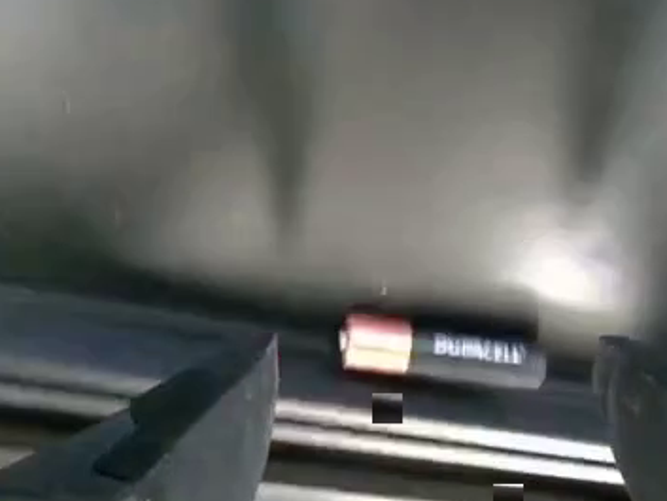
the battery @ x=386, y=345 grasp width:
0.011 m
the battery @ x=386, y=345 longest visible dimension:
0.047 m
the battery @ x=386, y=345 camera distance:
0.131 m
